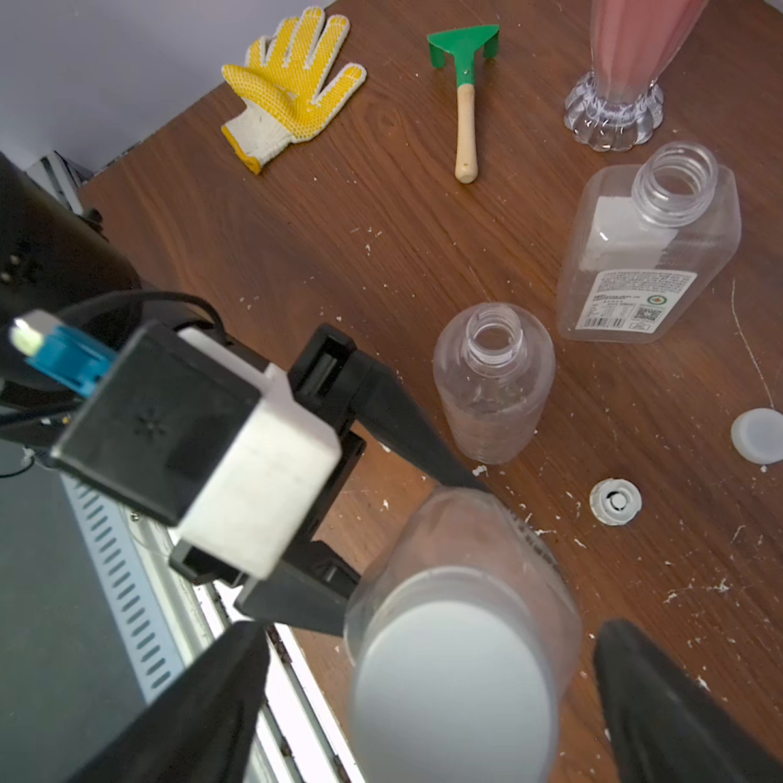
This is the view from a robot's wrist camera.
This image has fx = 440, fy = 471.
### Could you tell me the width of the ribbed nozzle cap at column 614, row 501? Report lengths in inches.
1.6 inches

### How far would I have to move to get from the flat white cap at column 761, row 436 to the square labelled bottle at column 646, row 250 in a straight line? Report lengths in inches.
7.6 inches

### Of the two, the flat white cap at column 761, row 436 and the slim bottle at column 492, row 387, which one is farther back?
the flat white cap

